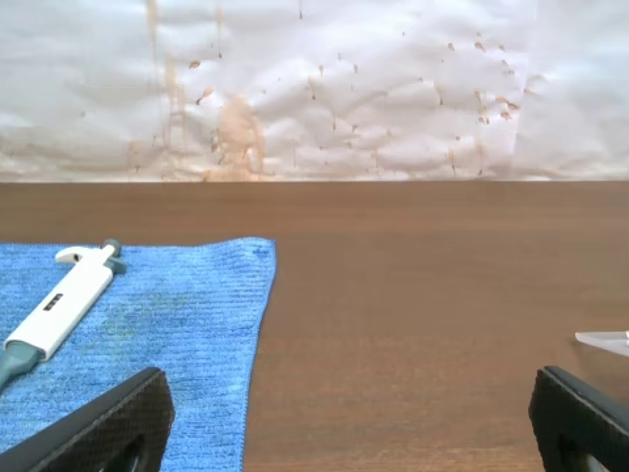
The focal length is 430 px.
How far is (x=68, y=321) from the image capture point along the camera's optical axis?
34.9 cm

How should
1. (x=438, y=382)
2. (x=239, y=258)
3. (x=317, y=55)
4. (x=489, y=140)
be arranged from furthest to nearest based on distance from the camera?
(x=489, y=140) → (x=317, y=55) → (x=239, y=258) → (x=438, y=382)

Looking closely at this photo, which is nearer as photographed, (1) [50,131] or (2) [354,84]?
(2) [354,84]

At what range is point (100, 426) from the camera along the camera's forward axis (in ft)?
0.253

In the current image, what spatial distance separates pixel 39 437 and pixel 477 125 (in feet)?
1.993

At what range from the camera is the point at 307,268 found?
1.421ft

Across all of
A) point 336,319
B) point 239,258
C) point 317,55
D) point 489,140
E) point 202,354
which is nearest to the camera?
point 202,354

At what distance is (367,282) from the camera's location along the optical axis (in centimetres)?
40.8

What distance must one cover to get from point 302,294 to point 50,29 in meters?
0.464

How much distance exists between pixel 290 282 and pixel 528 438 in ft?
0.770

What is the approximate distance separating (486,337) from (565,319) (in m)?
0.080

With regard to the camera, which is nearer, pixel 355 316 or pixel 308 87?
pixel 355 316

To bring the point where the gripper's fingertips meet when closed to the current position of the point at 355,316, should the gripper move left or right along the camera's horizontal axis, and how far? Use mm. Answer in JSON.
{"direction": "right", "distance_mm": 30}

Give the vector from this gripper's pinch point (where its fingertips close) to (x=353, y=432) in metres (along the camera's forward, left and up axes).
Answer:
(0.175, -0.019, -0.090)

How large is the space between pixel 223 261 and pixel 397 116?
1.030 feet

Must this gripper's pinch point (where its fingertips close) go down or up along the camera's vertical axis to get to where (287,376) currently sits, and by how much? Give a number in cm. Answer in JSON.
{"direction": "down", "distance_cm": 6.7}

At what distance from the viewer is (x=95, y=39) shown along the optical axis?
0.546 m

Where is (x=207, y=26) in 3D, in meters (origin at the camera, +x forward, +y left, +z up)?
(0.535, 0.131, 0.259)

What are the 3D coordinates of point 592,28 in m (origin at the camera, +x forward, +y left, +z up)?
(0.523, -0.360, 0.268)

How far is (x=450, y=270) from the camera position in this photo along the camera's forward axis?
0.423 meters

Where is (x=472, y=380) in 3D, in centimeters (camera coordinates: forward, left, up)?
(30.3, -11.6, -10.6)

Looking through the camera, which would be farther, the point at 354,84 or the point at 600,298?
the point at 354,84

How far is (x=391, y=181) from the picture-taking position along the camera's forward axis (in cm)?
61.9

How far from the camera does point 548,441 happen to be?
0.081 m

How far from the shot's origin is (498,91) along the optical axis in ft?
1.830

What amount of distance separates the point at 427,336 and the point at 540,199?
0.330m

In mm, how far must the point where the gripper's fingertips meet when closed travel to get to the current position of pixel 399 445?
196
